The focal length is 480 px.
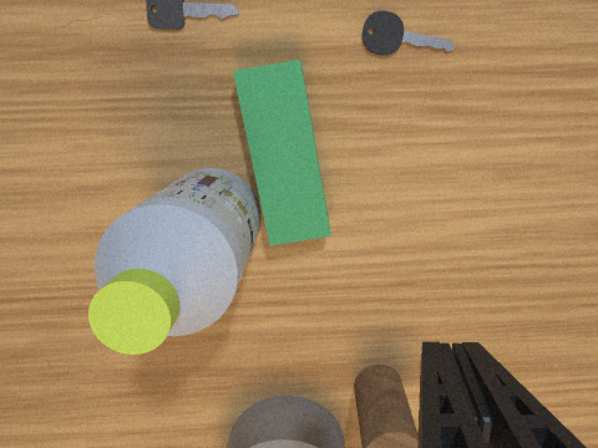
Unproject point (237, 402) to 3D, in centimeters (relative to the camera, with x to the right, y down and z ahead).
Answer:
(-4.6, 13.6, 36.7)

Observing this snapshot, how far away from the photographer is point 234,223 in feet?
0.808

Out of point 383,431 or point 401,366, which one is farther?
point 401,366

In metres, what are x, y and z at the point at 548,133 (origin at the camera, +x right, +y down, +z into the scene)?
(0.166, -0.060, 0.306)

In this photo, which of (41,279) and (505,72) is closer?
(505,72)

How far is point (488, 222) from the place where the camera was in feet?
1.062

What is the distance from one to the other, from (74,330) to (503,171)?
0.322 metres

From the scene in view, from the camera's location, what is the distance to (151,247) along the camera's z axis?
7.96 inches

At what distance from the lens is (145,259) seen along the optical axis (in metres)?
0.198

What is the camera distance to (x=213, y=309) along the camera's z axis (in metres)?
0.221

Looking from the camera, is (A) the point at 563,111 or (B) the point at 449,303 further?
(B) the point at 449,303

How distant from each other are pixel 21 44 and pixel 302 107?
0.176 meters

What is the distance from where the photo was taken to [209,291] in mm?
213

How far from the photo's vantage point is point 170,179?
32.3 centimetres

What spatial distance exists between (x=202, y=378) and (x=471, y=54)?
0.296 meters

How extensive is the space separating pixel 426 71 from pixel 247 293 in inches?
7.60

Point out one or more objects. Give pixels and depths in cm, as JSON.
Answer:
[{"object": "cylinder", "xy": [384, 410], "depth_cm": 30.5}, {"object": "bottle", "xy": [173, 260], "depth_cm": 20.1}, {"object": "key", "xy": [395, 35], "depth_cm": 29.0}, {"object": "block", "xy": [283, 151], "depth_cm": 29.0}]

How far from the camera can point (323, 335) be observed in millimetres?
350
